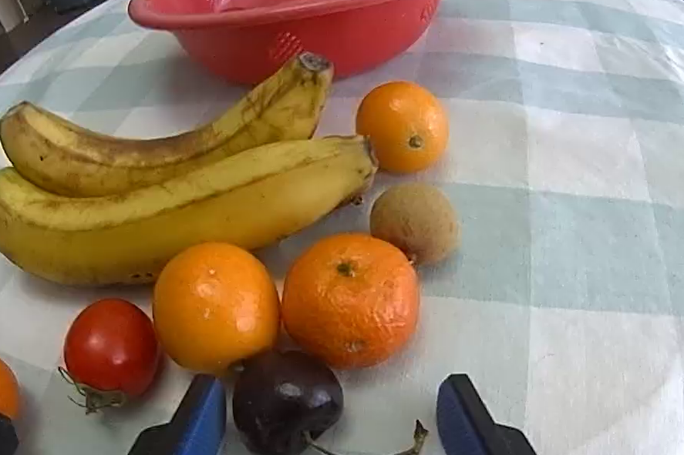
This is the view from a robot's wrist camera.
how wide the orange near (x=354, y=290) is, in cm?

3.7

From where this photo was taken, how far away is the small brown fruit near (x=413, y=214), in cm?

14.4

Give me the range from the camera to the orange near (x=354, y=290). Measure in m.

0.121

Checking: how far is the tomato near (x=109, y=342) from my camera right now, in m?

0.126

